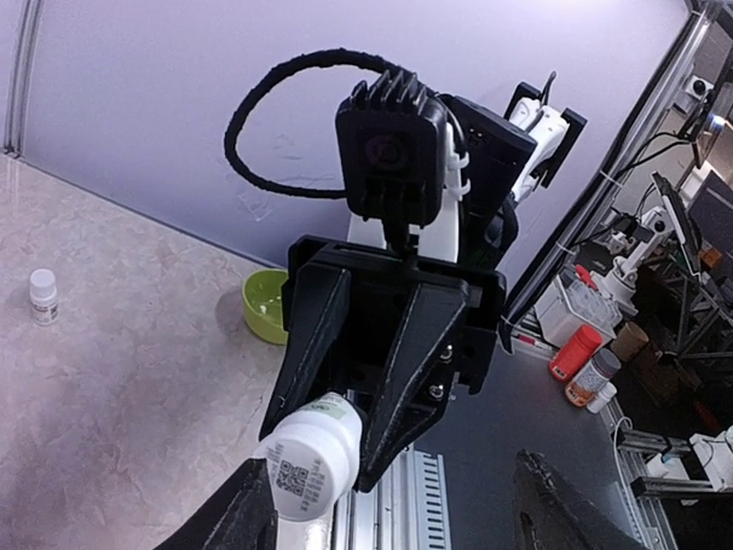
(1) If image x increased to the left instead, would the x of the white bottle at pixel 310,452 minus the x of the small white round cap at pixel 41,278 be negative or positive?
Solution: negative
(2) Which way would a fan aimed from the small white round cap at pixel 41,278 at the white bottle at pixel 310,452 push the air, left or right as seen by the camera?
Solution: right
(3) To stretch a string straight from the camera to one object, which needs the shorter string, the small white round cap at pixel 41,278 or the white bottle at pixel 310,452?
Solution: the white bottle
